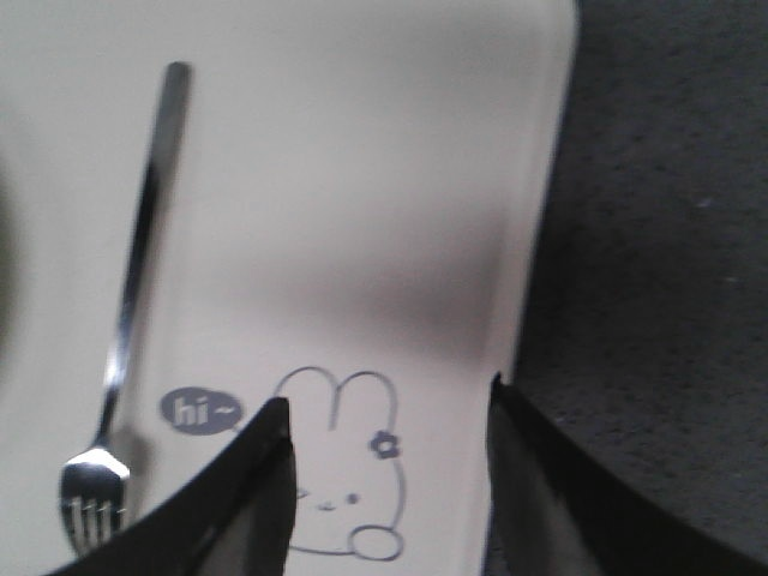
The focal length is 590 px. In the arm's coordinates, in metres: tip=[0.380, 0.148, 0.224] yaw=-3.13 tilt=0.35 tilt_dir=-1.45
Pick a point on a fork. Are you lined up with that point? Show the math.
Fork: pixel (94, 479)
Going straight down, the gripper lands at: (404, 355)
Gap right in the picture ~ -0.112 m
Gap up in the picture ~ -0.041 m
Picture right, in the arm's axes = (cos(yaw), sin(yaw)) = (cos(-3.13), sin(-3.13)) = (-1.000, -0.012)
Picture up, in the arm's axes = (-sin(yaw), cos(yaw)) = (0.012, -1.000)
Move = gap right * picture right + gap up * picture up = -0.112 * (-1.000, -0.012) + (-0.041) * (0.012, -1.000) = (0.112, 0.042) m
New position = tip + move = (0.380, 0.148) + (0.112, 0.042) = (0.492, 0.190) m
Length of the move = sqrt(0.112**2 + 0.042**2) = 0.120 m
Lined up (within 0.02 m)? 0.120 >= 0.02, so no
